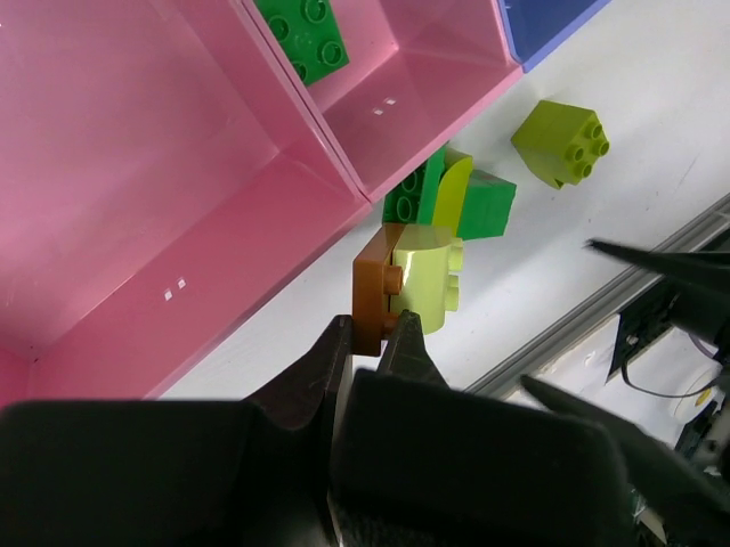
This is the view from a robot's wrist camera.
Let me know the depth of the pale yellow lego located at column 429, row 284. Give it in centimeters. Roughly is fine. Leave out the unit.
15
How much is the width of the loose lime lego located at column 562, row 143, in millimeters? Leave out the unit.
49
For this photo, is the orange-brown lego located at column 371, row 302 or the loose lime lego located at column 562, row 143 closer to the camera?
orange-brown lego
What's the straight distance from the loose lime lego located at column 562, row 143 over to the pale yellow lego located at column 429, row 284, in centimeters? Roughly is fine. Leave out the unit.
15
